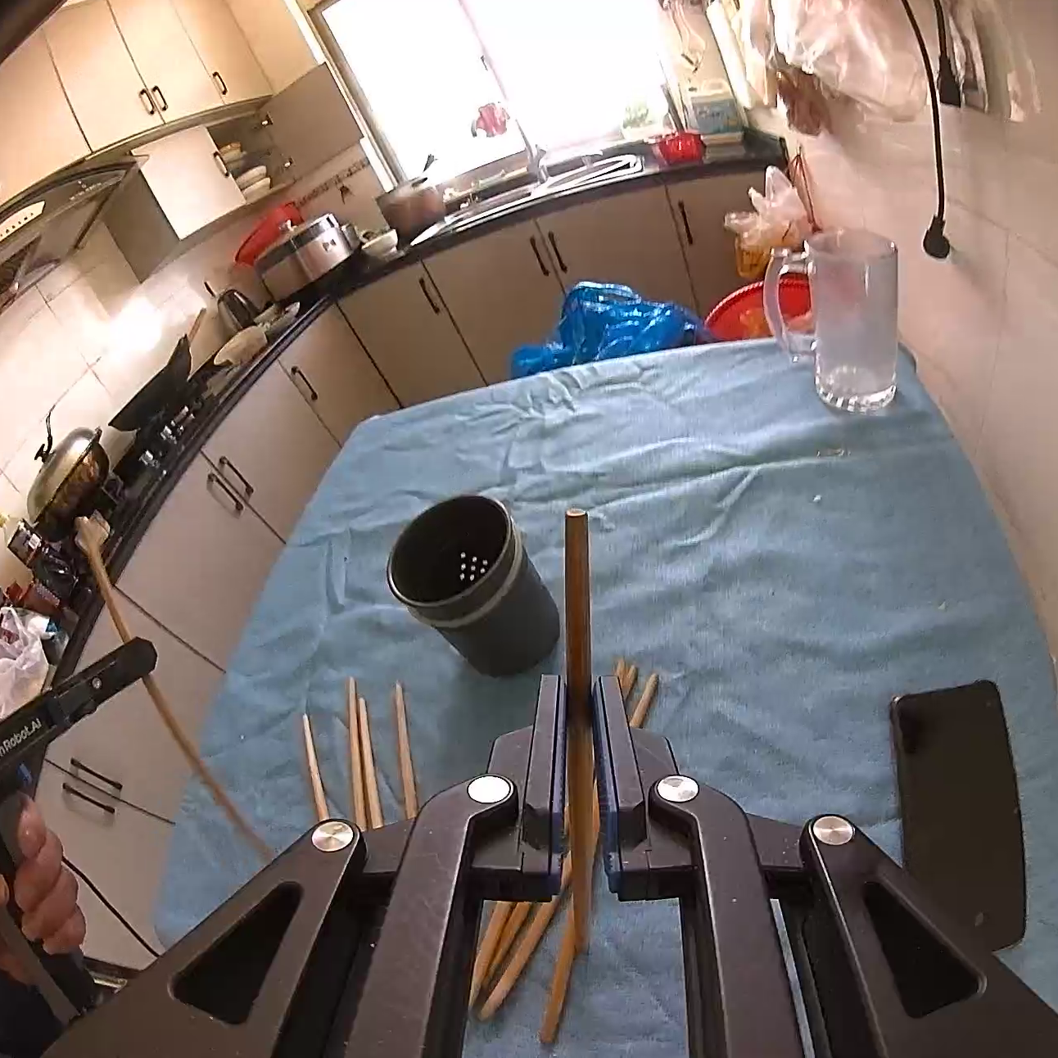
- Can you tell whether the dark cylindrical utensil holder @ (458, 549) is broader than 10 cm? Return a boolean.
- False
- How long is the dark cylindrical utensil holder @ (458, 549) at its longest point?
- Around 12.0 cm, longest side.
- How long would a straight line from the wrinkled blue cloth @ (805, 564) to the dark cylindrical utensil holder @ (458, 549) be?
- Roughly 23.2 cm.
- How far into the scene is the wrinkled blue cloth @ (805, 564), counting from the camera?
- Roughly 31.6 cm.
